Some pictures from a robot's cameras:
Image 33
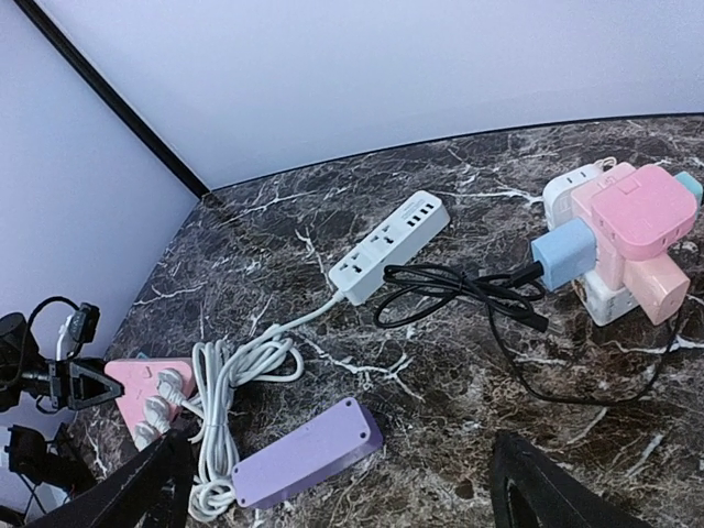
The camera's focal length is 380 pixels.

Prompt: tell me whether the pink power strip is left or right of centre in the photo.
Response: left

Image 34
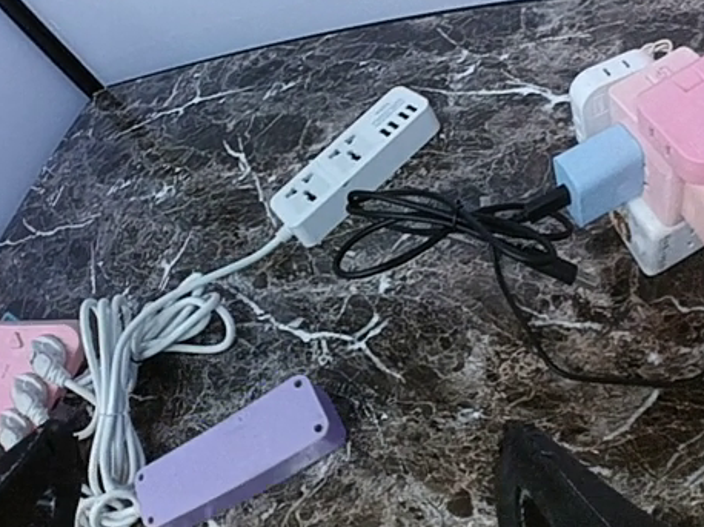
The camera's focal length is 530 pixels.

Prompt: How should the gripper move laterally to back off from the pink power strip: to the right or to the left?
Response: right

